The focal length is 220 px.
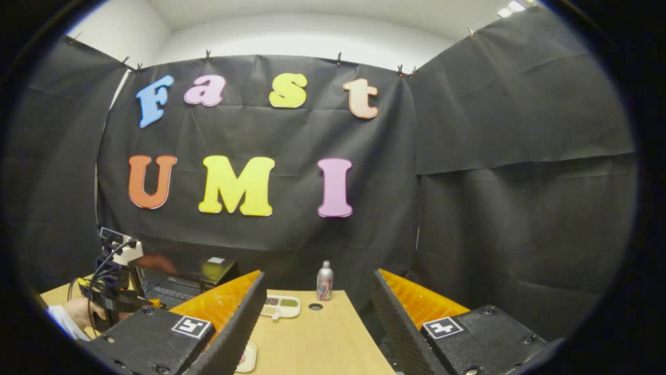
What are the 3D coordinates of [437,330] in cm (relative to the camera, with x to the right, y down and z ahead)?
(4.5, 6.7, 6.2)

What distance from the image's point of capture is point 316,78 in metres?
1.01

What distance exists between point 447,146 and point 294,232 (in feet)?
2.65

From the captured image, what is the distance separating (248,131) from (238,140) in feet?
0.23

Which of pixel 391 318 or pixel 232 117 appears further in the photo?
pixel 232 117

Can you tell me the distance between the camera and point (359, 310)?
0.95 meters

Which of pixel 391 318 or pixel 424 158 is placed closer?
pixel 391 318

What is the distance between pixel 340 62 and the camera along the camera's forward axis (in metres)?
1.06

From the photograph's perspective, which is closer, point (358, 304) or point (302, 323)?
point (302, 323)

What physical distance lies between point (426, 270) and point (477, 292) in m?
0.32

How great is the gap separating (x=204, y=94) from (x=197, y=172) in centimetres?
48.4

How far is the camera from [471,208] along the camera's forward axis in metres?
0.68

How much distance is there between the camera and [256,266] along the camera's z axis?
34.95 inches

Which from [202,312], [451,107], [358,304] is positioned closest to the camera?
[202,312]

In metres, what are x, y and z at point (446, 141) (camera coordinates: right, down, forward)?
(0.504, -0.229, 0.833)

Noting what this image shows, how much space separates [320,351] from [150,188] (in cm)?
106.9

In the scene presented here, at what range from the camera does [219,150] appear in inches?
35.26

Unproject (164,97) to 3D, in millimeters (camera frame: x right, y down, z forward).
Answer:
(-899, -567, 791)

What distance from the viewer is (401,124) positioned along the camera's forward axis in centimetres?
105.6

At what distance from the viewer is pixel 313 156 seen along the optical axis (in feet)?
3.19

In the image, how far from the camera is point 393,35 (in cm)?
130.5

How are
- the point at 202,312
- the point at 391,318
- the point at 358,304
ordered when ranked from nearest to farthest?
the point at 202,312, the point at 391,318, the point at 358,304

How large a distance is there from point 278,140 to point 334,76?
0.53 meters
